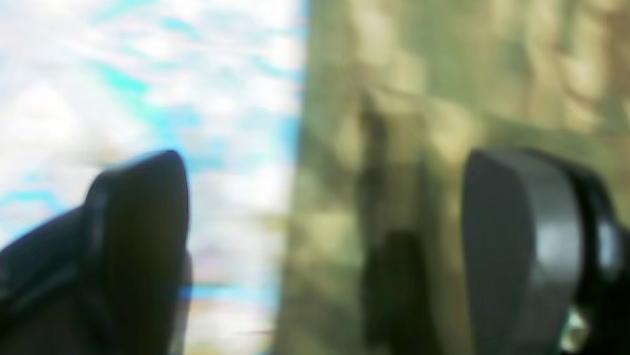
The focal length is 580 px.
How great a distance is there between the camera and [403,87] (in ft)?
0.68

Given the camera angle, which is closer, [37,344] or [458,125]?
[37,344]

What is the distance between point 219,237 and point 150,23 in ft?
0.28

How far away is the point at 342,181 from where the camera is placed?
195mm

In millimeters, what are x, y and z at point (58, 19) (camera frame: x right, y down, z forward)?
(-94, -57, 222)

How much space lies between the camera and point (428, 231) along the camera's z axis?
18.7cm

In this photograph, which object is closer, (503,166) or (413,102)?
(503,166)

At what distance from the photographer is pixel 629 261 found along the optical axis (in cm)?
7.6

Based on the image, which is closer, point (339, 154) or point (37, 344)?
point (37, 344)

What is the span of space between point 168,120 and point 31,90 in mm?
51

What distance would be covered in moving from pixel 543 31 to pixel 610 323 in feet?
0.53

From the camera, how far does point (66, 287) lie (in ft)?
0.25

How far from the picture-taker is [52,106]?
20.9cm

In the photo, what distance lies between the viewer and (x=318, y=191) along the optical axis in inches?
7.64

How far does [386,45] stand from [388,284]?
88 mm

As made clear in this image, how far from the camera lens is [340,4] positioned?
22.1 centimetres

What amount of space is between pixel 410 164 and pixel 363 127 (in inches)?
0.83

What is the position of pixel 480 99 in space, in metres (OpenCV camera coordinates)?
(0.059, -0.027, 0.204)

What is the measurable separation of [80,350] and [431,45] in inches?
6.62

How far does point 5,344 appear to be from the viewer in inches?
2.68

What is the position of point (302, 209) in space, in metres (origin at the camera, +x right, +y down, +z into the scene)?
(-0.004, 0.011, 0.192)
